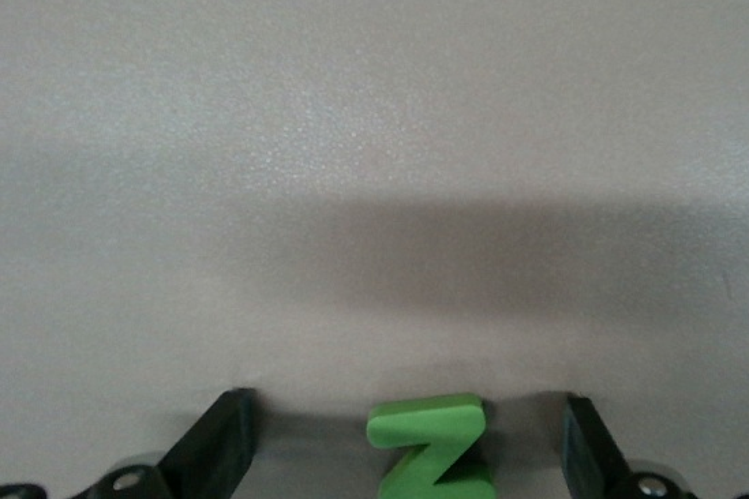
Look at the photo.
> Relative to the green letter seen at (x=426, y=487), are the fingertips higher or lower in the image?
higher
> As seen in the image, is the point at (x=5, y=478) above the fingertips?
no
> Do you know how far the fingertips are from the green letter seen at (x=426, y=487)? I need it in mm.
about 27 mm
